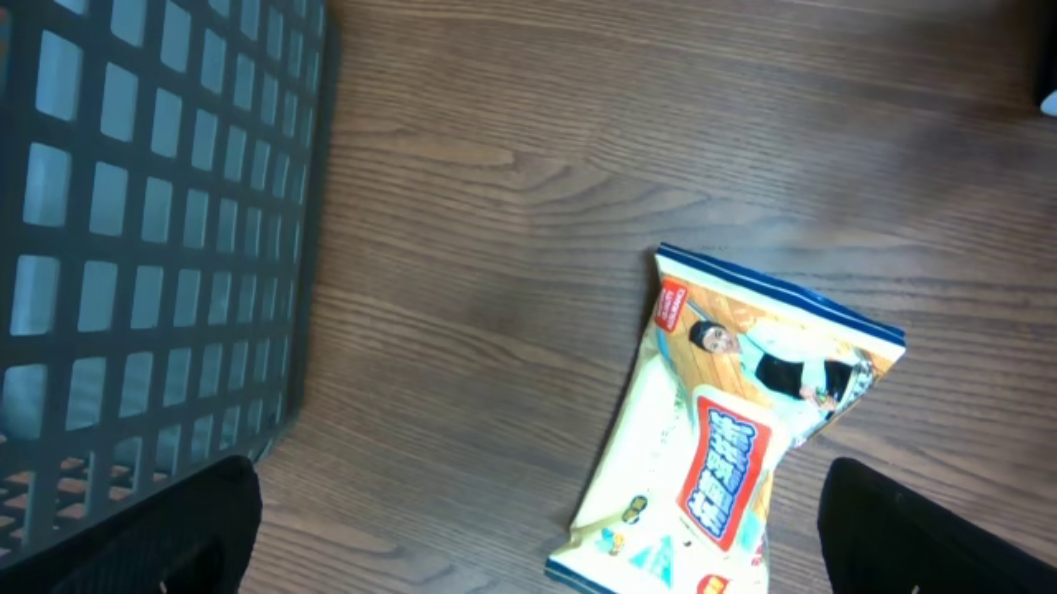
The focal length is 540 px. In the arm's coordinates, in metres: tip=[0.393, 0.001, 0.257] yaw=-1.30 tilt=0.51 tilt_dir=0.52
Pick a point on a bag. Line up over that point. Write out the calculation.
Bag: pixel (762, 357)
Going straight down, the gripper lands at: (581, 366)
Offset right in the image ≈ 0.101 m
Offset up in the image ≈ 0.011 m
Image right, in the arm's axes = (cos(yaw), sin(yaw)) = (cos(-1.30), sin(-1.30)) = (0.267, -0.964)
Image up, in the arm's axes = (-sin(yaw), cos(yaw)) = (0.964, 0.267)
Move = offset right * image right + offset up * image up = 0.101 * (0.267, -0.964) + 0.011 * (0.964, 0.267) = (0.038, -0.094) m
Target = tip + move = (0.393, 0.001) + (0.038, -0.094) = (0.431, -0.093) m
Distance to move = sqrt(0.038^2 + (-0.094)^2) = 0.101 m
Lined up before the move (within 0.02 m)? 0.101 >= 0.02, so no
